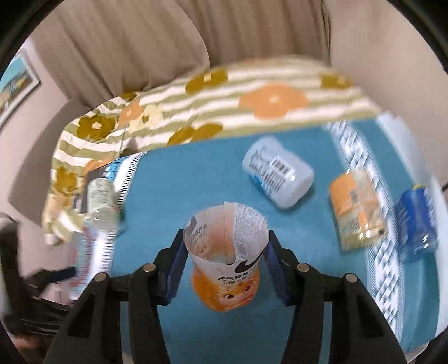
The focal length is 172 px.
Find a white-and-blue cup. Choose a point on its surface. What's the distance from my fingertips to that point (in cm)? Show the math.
Where the fingertips would meet: at (226, 238), depth ≈ 12.9 cm
White-and-blue cup: at (277, 172), depth ≈ 18.0 cm
Ahead = object depth - fingertip depth = 18.0 - 12.9 = 5.1 cm
Right of the fingertips ≈ 5.6 cm
Down from the fingertips ≈ -5.6 cm
Distance = √(ahead² + right² + down²) = √(5.1² + 5.6² + (-5.6)²) = 9.4 cm
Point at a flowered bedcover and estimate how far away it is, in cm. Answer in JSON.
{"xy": [224, 98], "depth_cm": 72.2}
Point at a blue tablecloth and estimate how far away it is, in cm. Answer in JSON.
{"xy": [196, 174], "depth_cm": 28.7}
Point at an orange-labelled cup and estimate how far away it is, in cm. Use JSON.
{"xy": [357, 208], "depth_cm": 13.5}
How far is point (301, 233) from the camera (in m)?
0.193
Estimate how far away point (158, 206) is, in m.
0.274
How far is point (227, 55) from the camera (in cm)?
98.7
